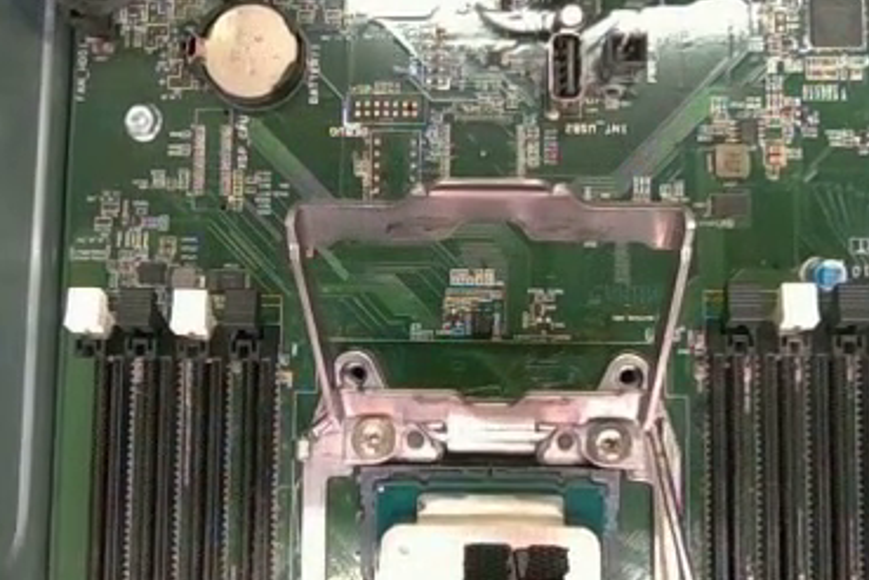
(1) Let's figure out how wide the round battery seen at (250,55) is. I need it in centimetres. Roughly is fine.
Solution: 2
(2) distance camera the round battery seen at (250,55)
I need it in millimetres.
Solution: 192
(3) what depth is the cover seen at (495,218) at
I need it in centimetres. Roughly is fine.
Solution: 19
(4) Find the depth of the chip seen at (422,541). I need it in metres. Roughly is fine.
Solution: 0.18
